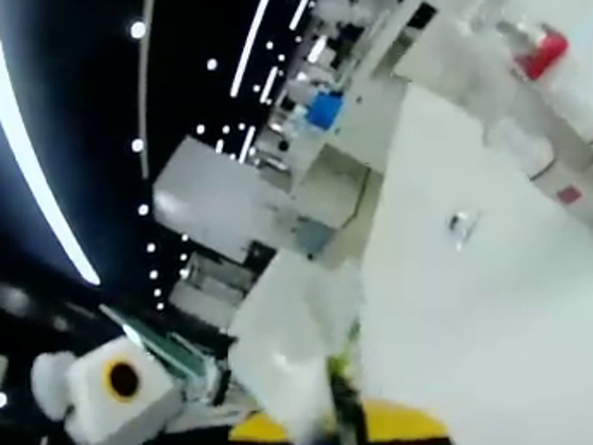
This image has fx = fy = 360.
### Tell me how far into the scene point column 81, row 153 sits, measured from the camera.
About 305.9 centimeters from the camera.

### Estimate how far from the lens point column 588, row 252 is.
Somewhere near 20.1 centimeters.

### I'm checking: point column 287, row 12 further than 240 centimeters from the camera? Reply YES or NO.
YES

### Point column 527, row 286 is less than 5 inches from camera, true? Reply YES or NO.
NO

